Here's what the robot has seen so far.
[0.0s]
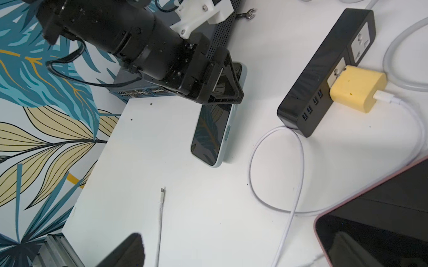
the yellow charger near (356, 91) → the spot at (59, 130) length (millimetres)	742
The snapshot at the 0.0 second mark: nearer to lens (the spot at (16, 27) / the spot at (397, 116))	spot at (397, 116)
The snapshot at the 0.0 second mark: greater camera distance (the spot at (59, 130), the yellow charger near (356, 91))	spot at (59, 130)
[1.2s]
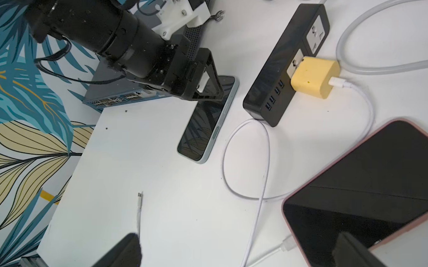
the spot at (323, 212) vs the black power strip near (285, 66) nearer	spot at (323, 212)
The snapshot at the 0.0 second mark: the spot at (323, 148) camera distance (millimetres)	244
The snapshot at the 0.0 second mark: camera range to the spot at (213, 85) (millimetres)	234
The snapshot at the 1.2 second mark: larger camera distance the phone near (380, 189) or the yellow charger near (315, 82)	yellow charger
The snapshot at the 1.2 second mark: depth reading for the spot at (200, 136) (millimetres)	352
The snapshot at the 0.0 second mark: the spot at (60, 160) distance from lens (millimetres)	664
